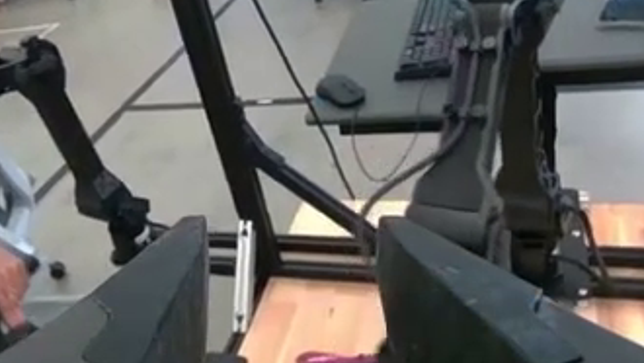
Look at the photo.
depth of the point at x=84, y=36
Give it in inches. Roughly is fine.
182 in
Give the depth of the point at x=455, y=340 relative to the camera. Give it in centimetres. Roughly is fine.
8 cm
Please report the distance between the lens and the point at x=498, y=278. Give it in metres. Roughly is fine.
0.09 m
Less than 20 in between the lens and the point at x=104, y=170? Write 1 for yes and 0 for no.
0
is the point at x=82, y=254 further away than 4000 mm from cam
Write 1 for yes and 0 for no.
0
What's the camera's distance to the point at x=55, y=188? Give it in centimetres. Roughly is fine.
290 cm
